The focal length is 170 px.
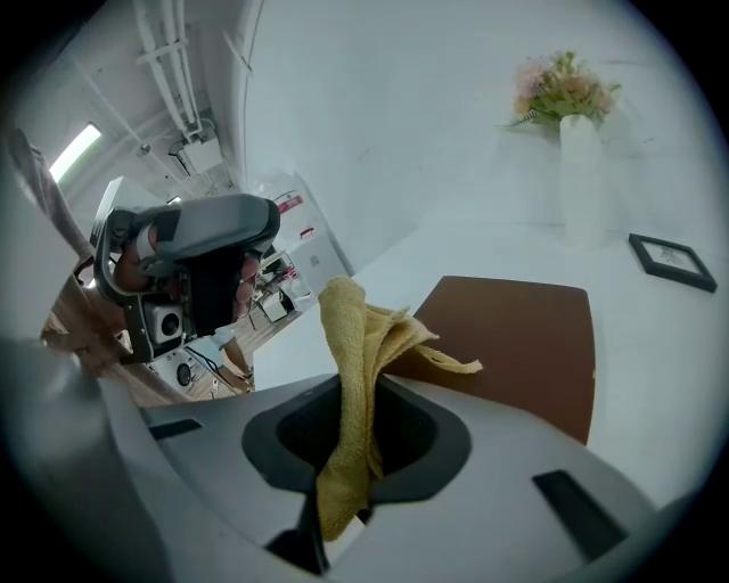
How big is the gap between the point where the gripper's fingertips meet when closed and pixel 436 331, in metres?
0.086

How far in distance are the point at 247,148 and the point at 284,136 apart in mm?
1275

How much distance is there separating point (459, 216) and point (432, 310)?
396mm

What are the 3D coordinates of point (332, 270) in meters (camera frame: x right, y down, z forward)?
(-0.226, -0.131, 1.203)

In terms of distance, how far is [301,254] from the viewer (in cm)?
109.1

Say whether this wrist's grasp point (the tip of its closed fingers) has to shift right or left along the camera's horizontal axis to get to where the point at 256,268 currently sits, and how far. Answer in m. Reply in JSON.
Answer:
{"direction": "left", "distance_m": 0.075}

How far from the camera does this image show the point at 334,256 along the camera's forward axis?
3.877 feet

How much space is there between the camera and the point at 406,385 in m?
0.084

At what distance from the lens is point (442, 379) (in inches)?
4.76

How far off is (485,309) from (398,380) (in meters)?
0.112

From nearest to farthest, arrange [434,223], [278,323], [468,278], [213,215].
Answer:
[213,215], [468,278], [434,223], [278,323]

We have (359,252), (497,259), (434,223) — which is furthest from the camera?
(359,252)

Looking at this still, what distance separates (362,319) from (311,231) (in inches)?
45.51

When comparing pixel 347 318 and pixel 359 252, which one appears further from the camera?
pixel 359 252

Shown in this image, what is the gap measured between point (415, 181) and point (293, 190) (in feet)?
2.856

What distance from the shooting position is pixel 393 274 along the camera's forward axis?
1.211 ft

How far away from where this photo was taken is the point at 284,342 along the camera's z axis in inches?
12.93

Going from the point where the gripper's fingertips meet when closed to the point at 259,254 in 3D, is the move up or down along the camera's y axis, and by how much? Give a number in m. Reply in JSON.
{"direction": "up", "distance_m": 0.080}

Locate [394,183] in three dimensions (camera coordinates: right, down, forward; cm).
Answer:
(10.4, -35.6, 52.5)

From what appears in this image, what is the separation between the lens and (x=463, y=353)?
120mm

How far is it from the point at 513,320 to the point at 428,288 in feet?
0.544

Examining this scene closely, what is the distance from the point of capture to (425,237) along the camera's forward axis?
0.468 meters

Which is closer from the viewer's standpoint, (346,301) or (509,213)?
(346,301)

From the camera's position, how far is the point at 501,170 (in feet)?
0.892

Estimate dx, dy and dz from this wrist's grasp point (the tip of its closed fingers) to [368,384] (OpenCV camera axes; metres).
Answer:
(0.010, 0.003, -0.014)

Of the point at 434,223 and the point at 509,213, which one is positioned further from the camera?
the point at 434,223

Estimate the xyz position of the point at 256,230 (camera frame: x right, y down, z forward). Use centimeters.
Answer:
(-6.3, -3.4, 8.9)
